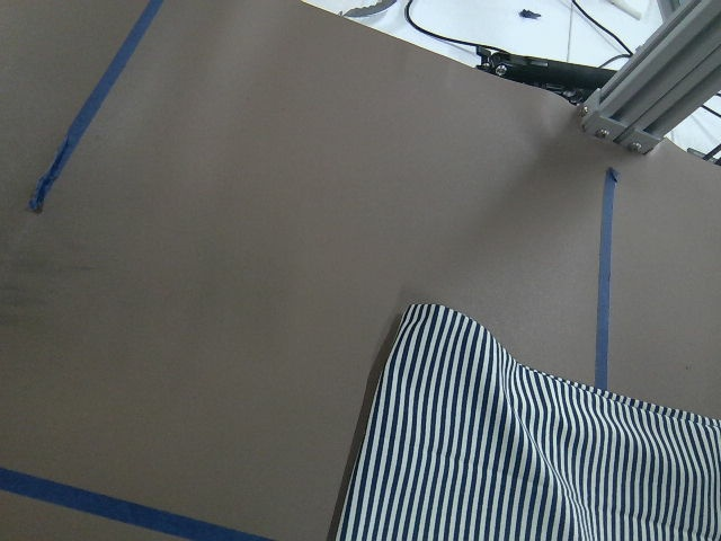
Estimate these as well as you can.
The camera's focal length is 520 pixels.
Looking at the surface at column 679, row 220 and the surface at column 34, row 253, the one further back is the surface at column 679, row 220.
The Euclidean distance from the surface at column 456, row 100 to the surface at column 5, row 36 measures 34.1cm.
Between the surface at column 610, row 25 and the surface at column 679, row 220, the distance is 39.7cm.
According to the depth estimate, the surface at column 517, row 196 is 42.1cm from the camera.
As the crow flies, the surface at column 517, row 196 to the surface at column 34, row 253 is 34.3cm.
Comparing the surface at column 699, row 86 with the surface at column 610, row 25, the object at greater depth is the surface at column 610, row 25.
